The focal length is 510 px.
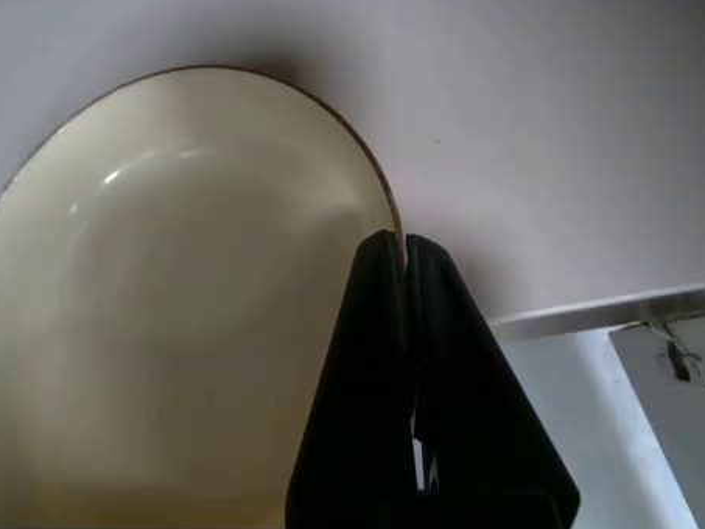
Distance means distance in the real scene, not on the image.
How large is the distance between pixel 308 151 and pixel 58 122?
0.12 meters

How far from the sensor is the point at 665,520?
47.3 centimetres

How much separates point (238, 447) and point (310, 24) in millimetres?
149

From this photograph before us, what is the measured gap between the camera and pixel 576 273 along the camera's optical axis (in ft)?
0.50

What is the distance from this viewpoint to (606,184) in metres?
0.15

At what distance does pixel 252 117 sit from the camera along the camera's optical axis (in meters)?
0.15

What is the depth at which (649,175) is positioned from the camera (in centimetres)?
15.3

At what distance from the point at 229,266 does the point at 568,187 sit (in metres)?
0.11

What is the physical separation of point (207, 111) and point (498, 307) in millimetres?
106

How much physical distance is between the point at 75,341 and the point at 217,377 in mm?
48

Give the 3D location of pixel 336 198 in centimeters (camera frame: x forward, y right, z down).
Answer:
(14.4, -0.4, -1.9)

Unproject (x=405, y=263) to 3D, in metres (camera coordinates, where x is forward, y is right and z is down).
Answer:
(0.112, 0.012, 0.000)

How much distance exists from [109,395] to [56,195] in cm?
6.4

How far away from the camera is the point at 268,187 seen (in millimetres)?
153

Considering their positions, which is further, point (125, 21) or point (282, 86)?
point (125, 21)

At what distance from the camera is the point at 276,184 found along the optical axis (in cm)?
15.3

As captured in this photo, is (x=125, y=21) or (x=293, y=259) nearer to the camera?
(x=293, y=259)

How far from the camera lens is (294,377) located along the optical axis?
0.14 meters

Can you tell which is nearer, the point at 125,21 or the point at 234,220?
the point at 234,220

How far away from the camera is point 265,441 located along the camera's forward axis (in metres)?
0.14

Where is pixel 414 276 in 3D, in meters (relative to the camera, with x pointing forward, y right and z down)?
(0.105, 0.013, 0.002)
